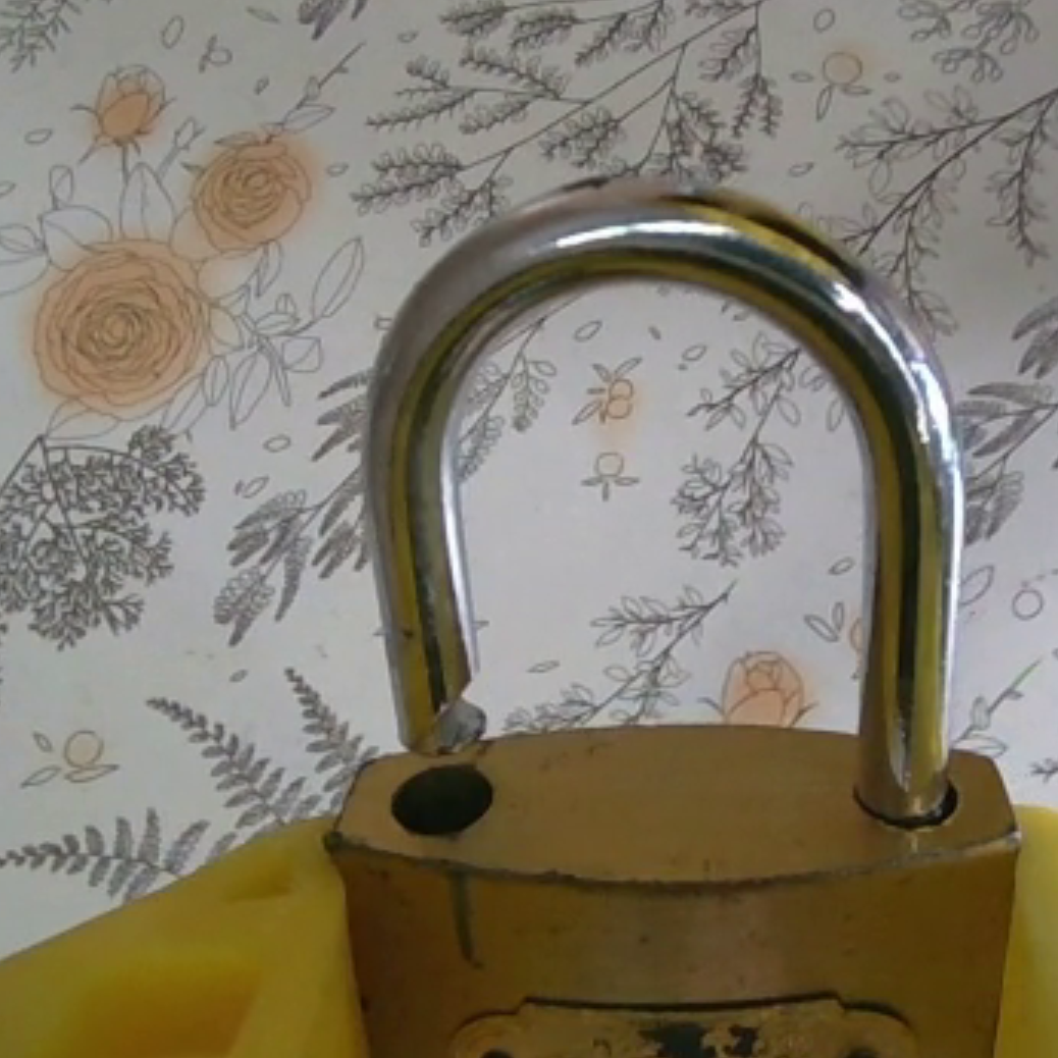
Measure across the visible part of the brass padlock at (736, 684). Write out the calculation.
True size ≈ 4.0 cm
Endpoints: (395, 684), (946, 684)
Size in the image = 946 - 395 = 551 px
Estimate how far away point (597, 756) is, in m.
0.088
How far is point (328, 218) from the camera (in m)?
0.269
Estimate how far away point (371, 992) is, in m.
0.070
